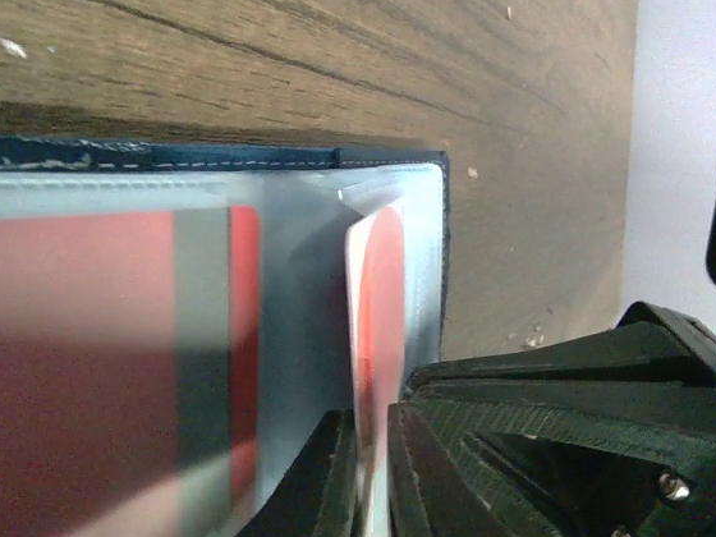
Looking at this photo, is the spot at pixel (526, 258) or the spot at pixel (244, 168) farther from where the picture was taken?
The spot at pixel (526, 258)
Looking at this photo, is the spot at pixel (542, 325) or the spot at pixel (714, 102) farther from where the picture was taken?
The spot at pixel (714, 102)
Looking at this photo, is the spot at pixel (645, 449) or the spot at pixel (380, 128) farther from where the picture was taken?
The spot at pixel (380, 128)
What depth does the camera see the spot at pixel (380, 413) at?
0.110 m
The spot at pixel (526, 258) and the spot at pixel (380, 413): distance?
0.172 m
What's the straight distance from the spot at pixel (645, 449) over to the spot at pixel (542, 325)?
0.190 m
